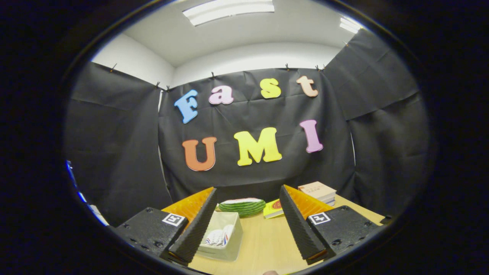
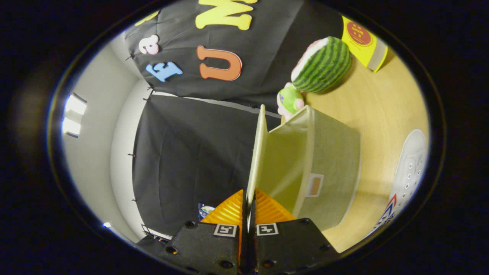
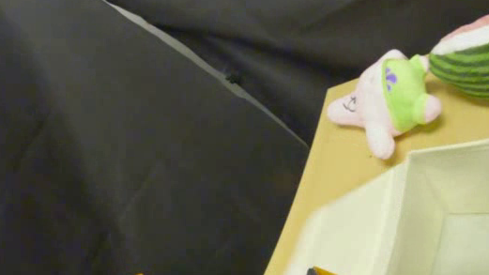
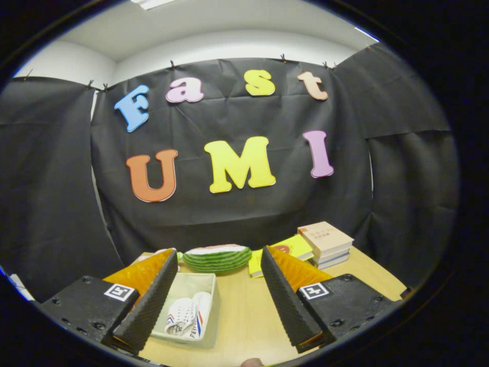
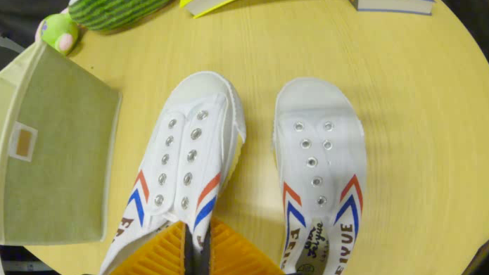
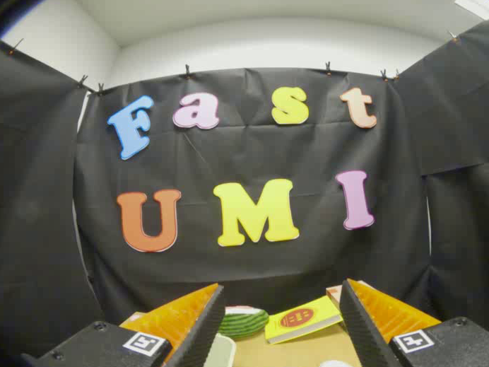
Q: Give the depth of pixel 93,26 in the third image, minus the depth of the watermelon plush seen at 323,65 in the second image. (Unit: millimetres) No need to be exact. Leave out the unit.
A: 515
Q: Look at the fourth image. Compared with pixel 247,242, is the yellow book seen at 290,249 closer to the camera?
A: Yes
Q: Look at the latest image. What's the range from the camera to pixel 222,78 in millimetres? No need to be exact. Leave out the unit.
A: 1164
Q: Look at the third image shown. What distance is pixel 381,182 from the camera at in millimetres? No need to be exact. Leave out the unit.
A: 480
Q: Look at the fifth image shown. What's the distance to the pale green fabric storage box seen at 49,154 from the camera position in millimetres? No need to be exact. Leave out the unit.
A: 181
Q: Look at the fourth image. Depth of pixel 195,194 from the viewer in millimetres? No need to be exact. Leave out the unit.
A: 841
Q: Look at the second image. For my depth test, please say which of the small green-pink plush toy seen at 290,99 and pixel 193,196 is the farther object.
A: pixel 193,196
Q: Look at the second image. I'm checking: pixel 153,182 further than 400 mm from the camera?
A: Yes
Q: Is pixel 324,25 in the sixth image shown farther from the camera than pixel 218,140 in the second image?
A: Yes
